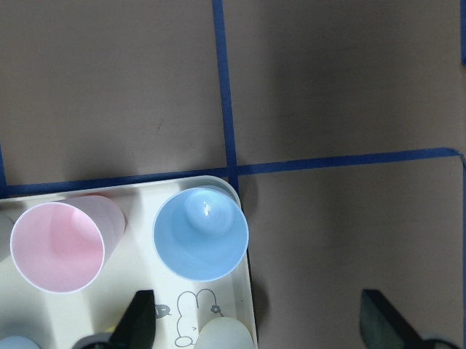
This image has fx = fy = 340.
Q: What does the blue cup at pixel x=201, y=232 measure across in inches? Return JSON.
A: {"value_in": 3.1}
